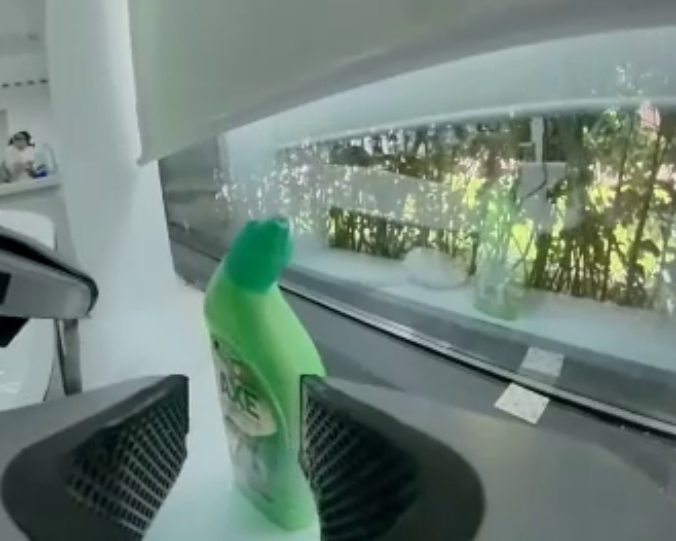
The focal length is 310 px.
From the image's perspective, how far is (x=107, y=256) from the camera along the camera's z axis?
0.521 m

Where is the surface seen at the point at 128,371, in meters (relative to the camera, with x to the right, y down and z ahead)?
(-0.306, 0.169, 0.398)

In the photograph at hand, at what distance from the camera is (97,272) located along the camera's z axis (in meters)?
0.514

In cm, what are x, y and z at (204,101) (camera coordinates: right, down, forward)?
(-14.8, -19.9, 30.6)

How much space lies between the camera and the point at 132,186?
0.518m

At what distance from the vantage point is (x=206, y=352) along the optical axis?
469 millimetres

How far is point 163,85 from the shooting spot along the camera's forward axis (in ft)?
1.214

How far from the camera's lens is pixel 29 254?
0.114m

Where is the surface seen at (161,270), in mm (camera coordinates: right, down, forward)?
(-381, 10, 606)

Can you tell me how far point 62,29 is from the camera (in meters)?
0.325

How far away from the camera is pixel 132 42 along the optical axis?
0.419 m

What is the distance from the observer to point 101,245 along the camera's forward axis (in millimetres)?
508
